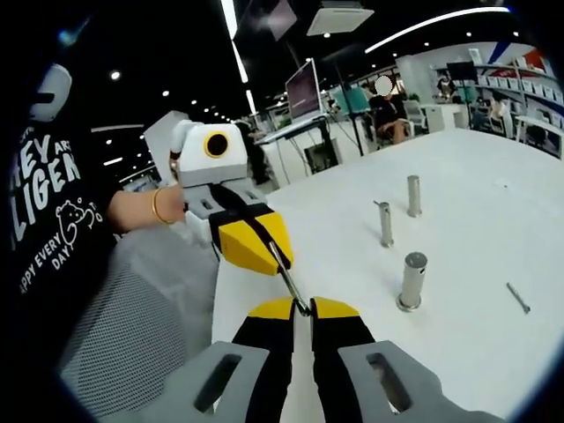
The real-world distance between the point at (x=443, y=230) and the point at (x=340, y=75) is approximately 1.83 m.
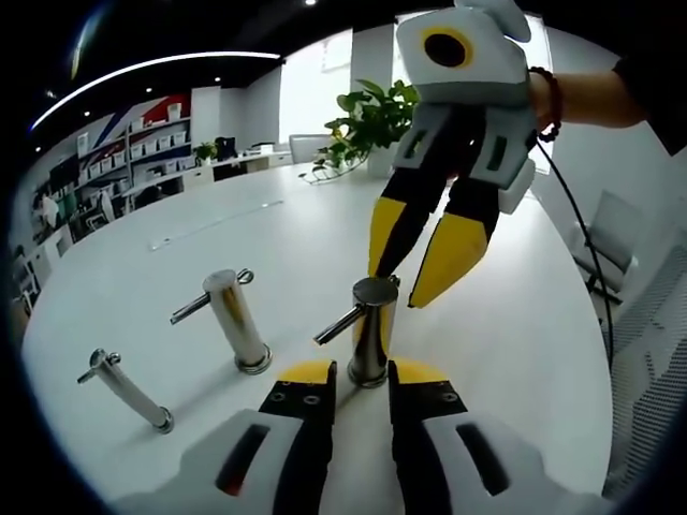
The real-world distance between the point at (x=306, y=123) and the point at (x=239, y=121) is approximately 2.42 m.
